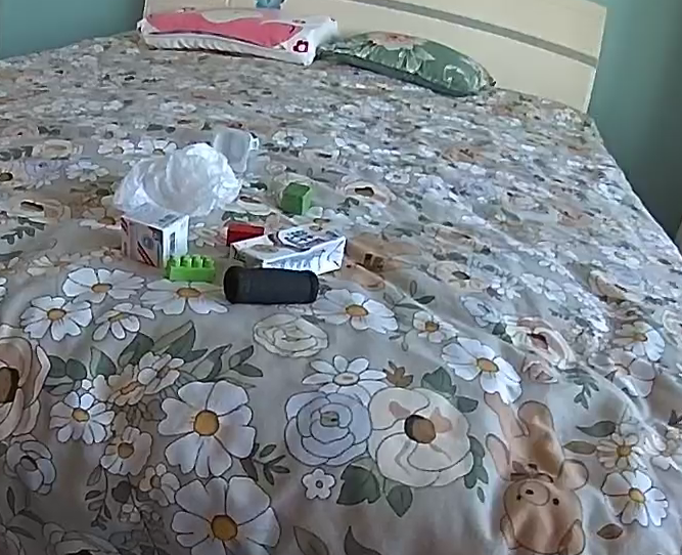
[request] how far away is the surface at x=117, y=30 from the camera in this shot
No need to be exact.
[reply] 2.6 meters
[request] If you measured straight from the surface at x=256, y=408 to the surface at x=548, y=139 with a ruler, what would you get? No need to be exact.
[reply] 1.5 meters
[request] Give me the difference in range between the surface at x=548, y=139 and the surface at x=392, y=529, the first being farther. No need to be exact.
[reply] 1.3 meters
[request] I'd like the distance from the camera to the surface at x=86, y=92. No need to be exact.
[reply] 1.4 meters
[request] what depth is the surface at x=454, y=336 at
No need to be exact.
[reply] 0.6 meters
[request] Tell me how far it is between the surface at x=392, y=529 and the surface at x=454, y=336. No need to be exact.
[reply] 0.2 meters
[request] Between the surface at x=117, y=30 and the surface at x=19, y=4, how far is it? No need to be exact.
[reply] 0.6 meters
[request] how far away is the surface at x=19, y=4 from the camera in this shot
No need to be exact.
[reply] 2.6 meters
